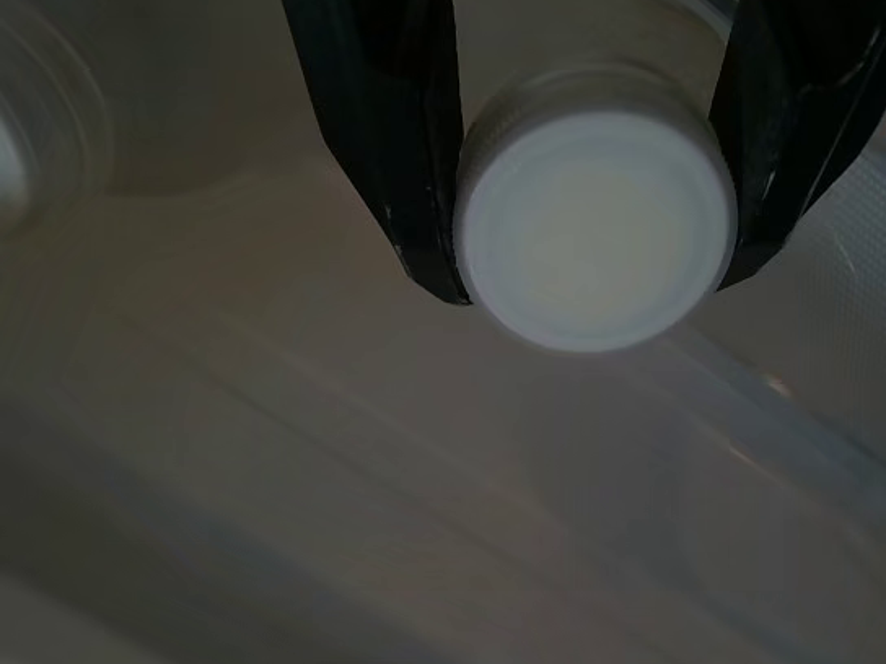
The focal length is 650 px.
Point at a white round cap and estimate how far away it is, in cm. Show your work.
Position in the image: (595, 222)
Endpoints: (456, 231), (735, 231)
Span in pixels = 735 - 456 = 279 px
Physical span ~ 3.3 cm
Depth = focal length * physical span / span in pixels = 650 * 3.3 / 279 = 7.7 cm
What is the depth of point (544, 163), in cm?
7.4
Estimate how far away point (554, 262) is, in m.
0.081
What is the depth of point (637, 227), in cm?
7.8
